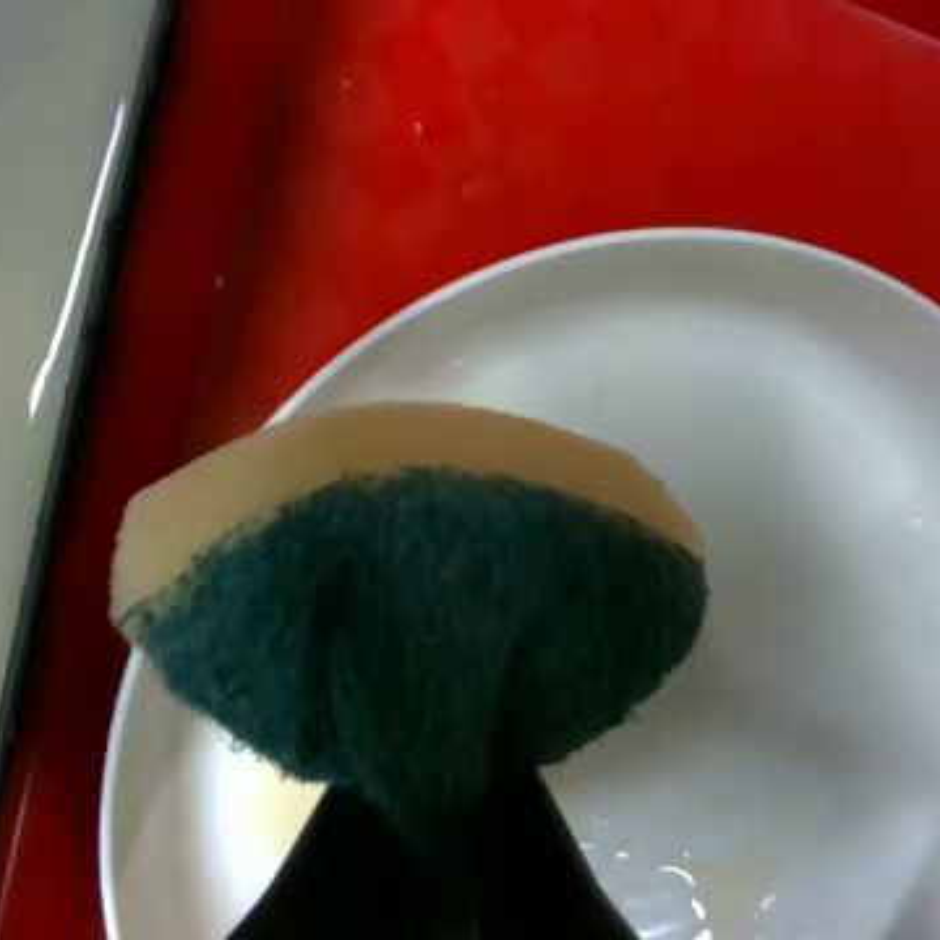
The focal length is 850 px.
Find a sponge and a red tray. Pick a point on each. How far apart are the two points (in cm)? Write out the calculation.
Sponge: pixel (408, 591), depth ~ 6.9 cm
Red tray: pixel (398, 139), depth ~ 14.2 cm
Difference across the image ~ 6.6 cm
Depth difference = 14.2 - 6.9 = 7.3 cm
Total distance = sqrt(difference across the image**2 + depth difference**2) = sqrt(6.6**2 + 7.3**2) = 9.8 cm
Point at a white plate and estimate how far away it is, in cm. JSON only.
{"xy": [821, 797], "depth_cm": 17.2}
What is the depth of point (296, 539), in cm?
6.8
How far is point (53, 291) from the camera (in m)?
0.13
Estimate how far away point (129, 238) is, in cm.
13.4
